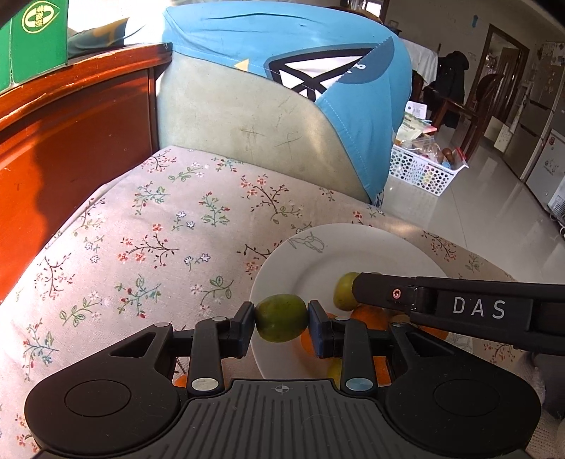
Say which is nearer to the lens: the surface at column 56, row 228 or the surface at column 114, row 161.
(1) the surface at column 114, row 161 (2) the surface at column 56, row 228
2
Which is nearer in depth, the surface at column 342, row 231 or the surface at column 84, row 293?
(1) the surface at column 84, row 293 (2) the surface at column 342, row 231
1
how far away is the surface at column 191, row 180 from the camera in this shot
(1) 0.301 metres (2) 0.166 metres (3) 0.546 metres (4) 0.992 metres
1
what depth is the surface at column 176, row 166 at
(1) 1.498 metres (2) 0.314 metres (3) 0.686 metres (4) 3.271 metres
2
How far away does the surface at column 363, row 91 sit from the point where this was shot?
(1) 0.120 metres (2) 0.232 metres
2
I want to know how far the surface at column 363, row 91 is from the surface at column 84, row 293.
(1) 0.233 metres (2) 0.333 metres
2
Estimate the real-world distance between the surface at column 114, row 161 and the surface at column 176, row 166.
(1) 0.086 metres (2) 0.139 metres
1
